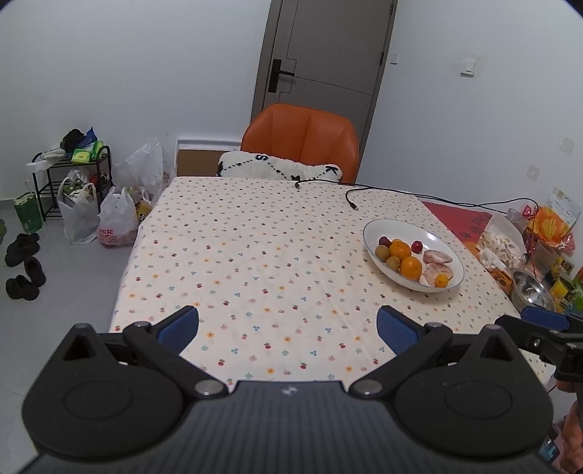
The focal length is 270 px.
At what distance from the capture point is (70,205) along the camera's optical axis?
1294mm

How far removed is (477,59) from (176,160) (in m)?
1.907

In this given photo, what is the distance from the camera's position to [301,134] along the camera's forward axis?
109.2 centimetres

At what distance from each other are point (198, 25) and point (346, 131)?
4.151ft

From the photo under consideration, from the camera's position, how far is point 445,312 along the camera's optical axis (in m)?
0.388

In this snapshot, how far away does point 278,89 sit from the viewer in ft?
5.324

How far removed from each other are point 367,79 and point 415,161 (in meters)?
0.776

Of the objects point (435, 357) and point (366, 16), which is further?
point (366, 16)

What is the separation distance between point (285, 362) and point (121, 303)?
0.220 m

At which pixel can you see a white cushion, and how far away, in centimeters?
(277, 169), 101.9 centimeters

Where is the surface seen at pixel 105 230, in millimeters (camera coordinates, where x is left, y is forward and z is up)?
(1078, 1321, 77)

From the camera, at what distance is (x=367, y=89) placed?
5.664 feet

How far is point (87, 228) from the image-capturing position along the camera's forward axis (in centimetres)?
139.0

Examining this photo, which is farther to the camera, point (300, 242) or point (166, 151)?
point (166, 151)

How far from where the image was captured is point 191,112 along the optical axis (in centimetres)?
159.7

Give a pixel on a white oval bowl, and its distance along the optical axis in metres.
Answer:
[393, 222], 0.538 metres

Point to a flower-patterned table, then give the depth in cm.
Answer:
(254,255), 43.3 cm

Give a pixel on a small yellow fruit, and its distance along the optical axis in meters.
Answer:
(441, 280), 0.398 meters

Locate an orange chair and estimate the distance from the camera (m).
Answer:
(302,140), 1.103 m

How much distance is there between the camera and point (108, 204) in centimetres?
129.8

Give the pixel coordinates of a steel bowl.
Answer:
[531,290]

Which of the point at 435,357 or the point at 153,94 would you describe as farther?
the point at 153,94

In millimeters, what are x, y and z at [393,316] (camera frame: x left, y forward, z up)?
(-51, 124, -36)
